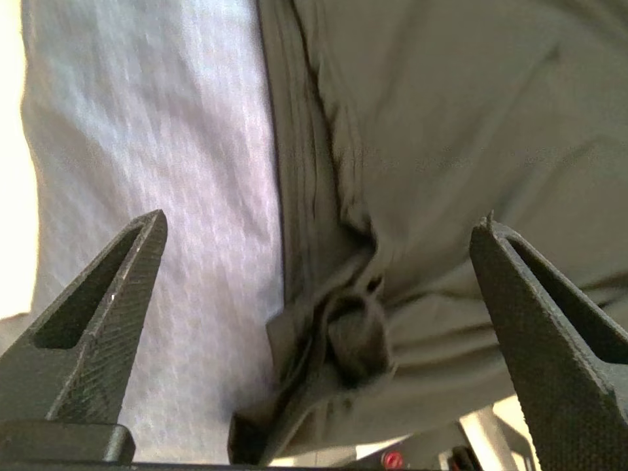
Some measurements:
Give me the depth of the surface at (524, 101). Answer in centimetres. 28.8 cm
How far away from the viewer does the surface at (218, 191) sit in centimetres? 20.4 cm
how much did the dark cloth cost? can't tell from a photo
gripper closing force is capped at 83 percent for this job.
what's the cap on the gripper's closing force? 83 percent
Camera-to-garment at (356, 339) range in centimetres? 21.3 cm
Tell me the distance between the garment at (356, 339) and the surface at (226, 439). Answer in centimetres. 8.5 cm
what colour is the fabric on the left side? it's a pale bluish-grey with a slight purple tint.
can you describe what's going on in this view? two dark gripper fingers are reaching in from the left and right sides over some fabric. a dark, wrinkled cloth with a bunched-up part lies next to a smoother, paler bluish-grey cloth. there's a bit of blurry clutter at the bottom edge.
